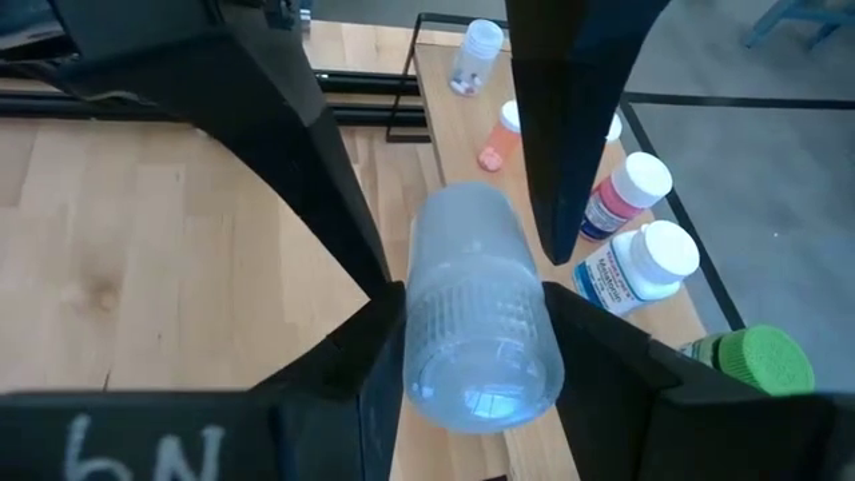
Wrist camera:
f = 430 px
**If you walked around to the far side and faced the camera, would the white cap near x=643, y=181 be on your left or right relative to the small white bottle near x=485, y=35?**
left

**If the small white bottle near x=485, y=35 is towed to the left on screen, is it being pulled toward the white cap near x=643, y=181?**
no

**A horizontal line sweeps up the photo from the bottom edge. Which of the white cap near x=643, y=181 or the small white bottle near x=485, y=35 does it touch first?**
the white cap

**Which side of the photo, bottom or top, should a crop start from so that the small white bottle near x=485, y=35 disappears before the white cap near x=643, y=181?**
top

